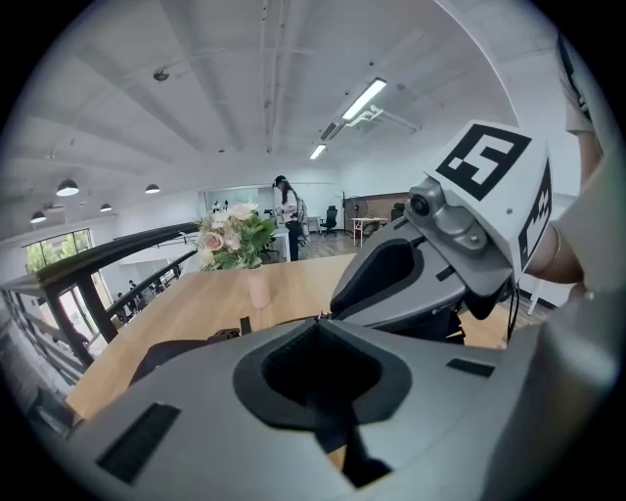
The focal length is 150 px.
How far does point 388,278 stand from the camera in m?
0.134

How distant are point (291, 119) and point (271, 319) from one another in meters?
4.477

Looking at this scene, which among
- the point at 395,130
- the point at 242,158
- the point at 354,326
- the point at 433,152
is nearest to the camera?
the point at 354,326

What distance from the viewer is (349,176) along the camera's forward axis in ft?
15.983

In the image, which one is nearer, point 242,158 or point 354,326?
point 354,326

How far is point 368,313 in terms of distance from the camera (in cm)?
9.8

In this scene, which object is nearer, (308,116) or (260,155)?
(308,116)

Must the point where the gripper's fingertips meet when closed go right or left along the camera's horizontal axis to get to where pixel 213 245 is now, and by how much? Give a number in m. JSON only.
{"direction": "left", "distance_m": 0.210}

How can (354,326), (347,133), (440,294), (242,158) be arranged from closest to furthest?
(440,294) → (354,326) → (347,133) → (242,158)

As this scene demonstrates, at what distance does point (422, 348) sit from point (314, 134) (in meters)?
5.230

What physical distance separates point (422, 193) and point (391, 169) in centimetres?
413.8

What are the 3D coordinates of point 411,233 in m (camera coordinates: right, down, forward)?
(0.083, -0.013, 0.112)

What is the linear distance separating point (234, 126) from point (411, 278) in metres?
5.030

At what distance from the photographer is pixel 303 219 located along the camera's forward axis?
2.422 metres

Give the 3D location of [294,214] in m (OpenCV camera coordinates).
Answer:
(-0.303, -0.546, 2.315)

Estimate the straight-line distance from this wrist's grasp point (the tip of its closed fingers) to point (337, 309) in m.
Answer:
0.024

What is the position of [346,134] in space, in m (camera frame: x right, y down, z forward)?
(0.932, -3.246, 3.519)

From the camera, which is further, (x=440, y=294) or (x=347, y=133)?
(x=347, y=133)

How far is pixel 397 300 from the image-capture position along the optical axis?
0.290 feet

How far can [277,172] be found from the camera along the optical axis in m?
4.964

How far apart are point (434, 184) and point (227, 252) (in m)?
0.356

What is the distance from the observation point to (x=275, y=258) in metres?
3.177

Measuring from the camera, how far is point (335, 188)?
533.9 centimetres

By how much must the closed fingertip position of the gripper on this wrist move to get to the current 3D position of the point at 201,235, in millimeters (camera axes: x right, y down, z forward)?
(-245, -82, 155)

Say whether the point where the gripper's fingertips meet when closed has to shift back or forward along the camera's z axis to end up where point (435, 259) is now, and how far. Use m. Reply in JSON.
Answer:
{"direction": "back", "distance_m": 0.026}

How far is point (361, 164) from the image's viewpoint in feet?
13.821

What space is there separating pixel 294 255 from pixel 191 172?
5288 millimetres
